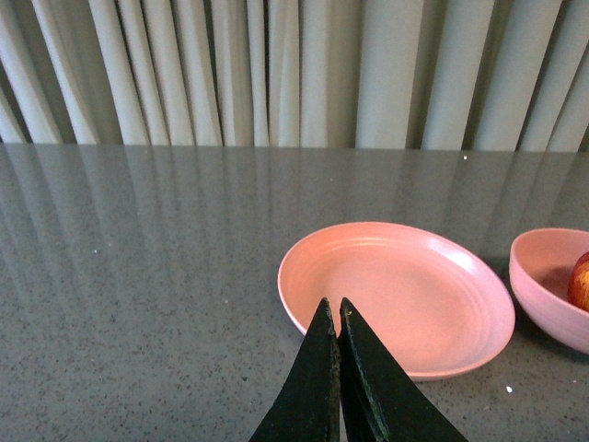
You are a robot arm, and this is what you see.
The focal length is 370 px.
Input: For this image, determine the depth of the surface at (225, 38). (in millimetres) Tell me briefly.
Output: The surface at (225, 38) lies at roughly 587 mm from the camera.
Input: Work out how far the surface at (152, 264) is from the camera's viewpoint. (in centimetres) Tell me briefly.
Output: From where the picture was taken, the surface at (152, 264) is about 37.8 cm away.
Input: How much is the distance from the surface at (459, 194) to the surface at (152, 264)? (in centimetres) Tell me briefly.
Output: A string stretched from the surface at (459, 194) to the surface at (152, 264) would measure 43.0 cm.
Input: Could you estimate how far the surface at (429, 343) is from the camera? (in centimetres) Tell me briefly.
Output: The estimated depth of the surface at (429, 343) from the camera is 28.8 cm.
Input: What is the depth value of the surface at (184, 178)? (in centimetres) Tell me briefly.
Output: The camera is separated from the surface at (184, 178) by 57.4 cm.
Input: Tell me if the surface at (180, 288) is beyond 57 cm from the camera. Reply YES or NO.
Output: NO
